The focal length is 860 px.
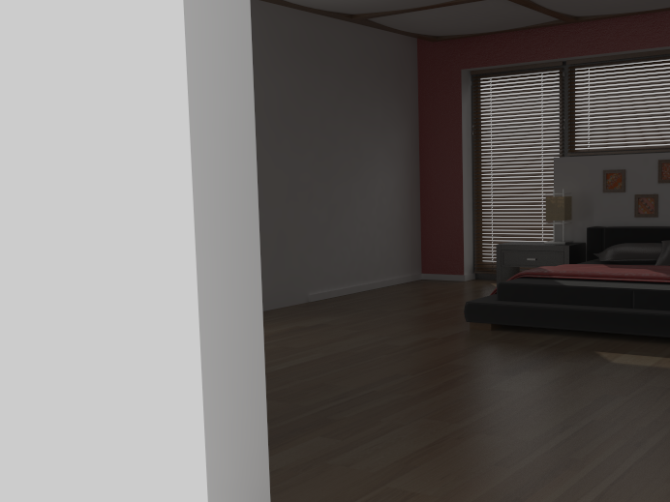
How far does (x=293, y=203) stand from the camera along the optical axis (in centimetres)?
724

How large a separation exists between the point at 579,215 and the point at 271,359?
3930mm

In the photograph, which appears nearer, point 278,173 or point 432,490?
point 432,490

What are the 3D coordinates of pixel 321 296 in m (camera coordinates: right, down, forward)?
(-0.11, 0.40, 7.54)

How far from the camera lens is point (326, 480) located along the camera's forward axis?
113 inches

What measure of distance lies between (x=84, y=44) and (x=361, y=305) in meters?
5.31

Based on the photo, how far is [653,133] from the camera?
7.61m

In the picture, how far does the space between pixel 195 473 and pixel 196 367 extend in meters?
0.24

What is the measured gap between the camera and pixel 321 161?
24.7ft

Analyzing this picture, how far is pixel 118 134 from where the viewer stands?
1906mm

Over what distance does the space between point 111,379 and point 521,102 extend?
697cm

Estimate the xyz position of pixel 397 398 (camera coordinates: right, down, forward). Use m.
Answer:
(0.29, 0.69, 3.95)

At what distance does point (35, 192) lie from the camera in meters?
2.10

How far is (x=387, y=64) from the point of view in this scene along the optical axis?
834 cm

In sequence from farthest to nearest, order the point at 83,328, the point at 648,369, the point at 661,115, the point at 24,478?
1. the point at 661,115
2. the point at 648,369
3. the point at 24,478
4. the point at 83,328

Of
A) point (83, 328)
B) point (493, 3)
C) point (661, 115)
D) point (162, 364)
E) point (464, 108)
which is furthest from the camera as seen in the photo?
point (464, 108)

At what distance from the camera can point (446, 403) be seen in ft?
12.6

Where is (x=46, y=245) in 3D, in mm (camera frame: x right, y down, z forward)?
(-692, -13, 2094)

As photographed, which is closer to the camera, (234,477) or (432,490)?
(234,477)

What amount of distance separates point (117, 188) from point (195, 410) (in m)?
0.52

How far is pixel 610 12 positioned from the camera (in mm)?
7032

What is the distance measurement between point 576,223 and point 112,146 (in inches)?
254

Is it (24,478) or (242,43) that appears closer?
(242,43)
